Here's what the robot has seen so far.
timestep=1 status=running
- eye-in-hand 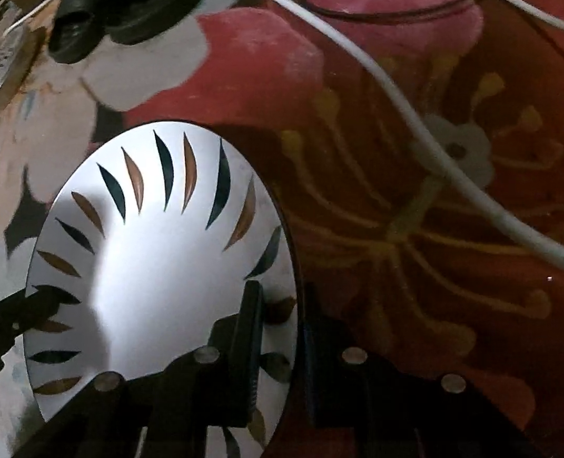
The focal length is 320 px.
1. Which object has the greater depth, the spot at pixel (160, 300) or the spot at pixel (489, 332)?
the spot at pixel (160, 300)
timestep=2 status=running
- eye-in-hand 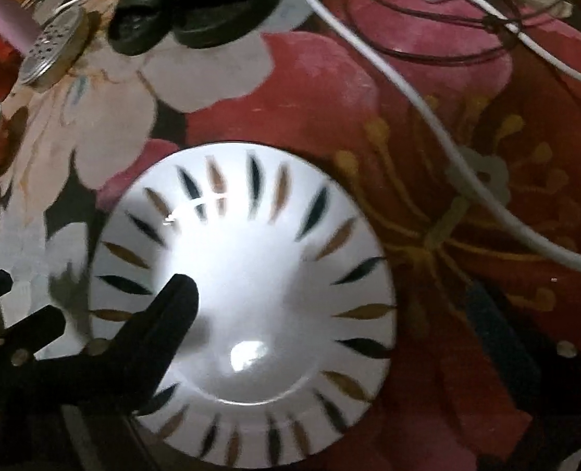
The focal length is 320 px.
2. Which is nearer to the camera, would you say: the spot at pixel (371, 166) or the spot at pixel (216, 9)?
the spot at pixel (371, 166)
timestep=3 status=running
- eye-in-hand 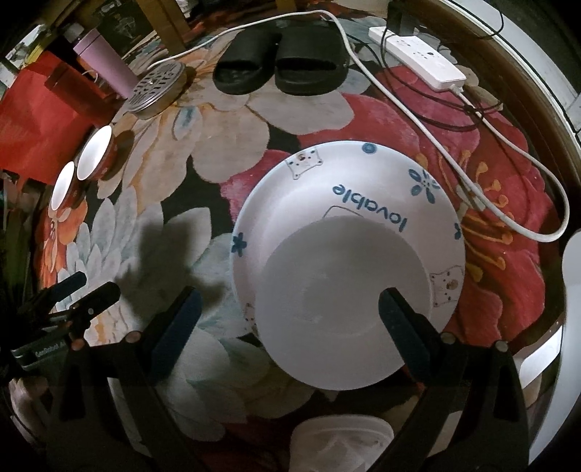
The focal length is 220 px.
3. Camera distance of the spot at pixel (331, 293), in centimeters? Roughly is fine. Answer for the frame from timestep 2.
18 cm
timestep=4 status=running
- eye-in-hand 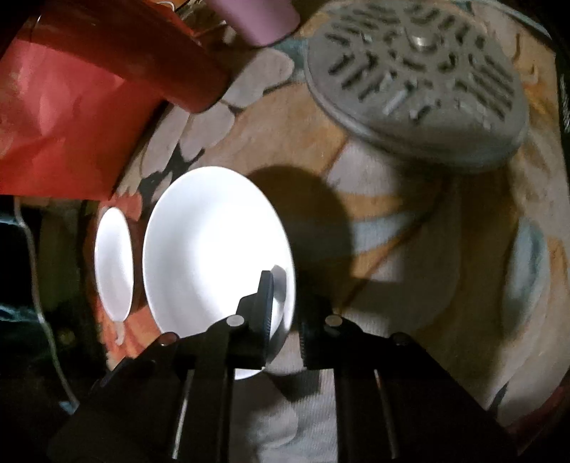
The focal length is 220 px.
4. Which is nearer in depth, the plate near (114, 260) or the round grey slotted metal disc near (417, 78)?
the round grey slotted metal disc
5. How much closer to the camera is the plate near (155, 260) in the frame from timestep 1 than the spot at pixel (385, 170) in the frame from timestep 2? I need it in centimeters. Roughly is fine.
3 cm
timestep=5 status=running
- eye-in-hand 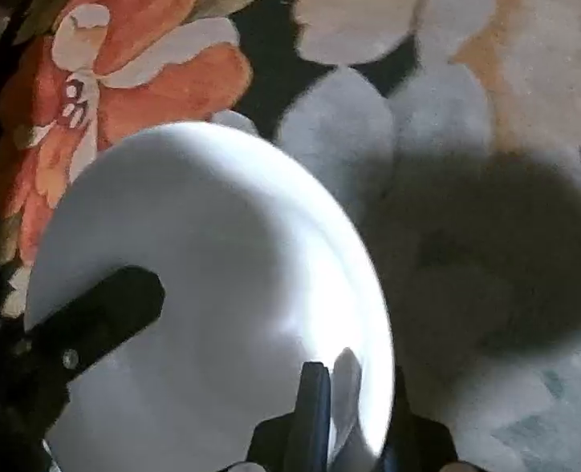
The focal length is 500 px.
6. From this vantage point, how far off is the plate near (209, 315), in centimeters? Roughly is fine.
15 cm
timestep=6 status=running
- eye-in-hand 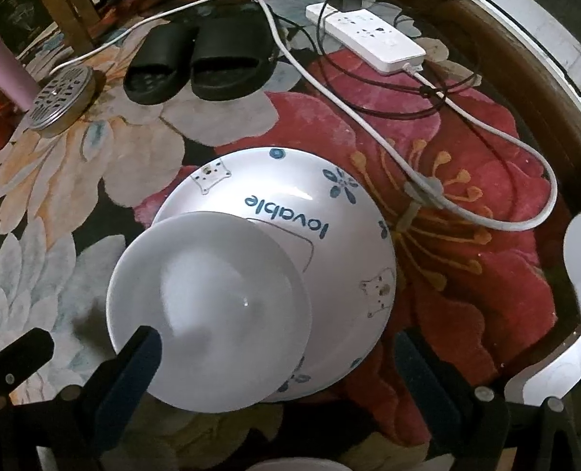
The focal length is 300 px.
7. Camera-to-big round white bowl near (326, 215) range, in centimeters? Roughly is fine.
23 cm
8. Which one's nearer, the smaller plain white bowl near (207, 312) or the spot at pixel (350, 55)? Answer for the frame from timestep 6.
the smaller plain white bowl near (207, 312)
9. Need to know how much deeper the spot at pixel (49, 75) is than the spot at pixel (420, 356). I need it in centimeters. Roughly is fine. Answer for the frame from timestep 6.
28 cm
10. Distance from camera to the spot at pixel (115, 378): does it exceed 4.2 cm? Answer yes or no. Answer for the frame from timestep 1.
yes
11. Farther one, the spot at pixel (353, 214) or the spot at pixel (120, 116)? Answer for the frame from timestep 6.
the spot at pixel (120, 116)
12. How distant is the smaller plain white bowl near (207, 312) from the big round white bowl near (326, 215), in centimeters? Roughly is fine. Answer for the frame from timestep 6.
12 cm
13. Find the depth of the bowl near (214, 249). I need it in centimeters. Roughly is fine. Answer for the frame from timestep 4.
14 cm
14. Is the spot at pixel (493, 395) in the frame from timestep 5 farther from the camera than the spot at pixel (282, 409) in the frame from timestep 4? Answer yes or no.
yes
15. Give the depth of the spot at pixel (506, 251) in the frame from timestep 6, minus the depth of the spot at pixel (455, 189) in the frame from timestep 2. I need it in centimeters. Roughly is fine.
7 cm
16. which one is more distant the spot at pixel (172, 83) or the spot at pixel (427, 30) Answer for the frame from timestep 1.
the spot at pixel (172, 83)
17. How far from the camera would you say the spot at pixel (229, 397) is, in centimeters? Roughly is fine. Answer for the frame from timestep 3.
19 cm
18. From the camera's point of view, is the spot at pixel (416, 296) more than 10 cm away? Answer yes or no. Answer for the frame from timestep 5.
yes
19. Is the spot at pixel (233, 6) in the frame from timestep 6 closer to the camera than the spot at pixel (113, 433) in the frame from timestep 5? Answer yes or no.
no
